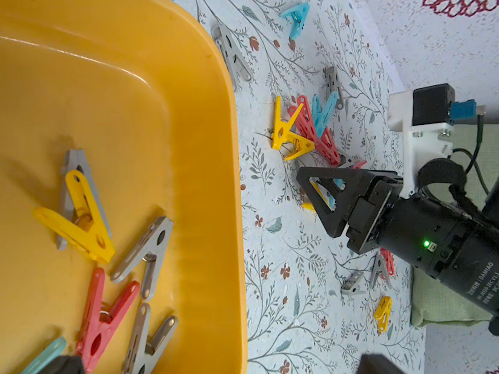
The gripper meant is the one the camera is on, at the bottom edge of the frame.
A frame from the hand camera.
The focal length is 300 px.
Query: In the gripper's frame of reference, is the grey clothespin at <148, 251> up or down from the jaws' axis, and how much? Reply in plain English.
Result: Shift 1.3 inches down.
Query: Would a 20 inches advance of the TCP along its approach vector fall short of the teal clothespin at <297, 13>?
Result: no
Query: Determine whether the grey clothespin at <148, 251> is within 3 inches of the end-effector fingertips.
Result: no
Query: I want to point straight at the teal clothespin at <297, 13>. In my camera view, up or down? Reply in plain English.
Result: Up, in the camera frame.
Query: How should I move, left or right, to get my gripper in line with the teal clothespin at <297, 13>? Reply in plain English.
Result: From what I can see, right.
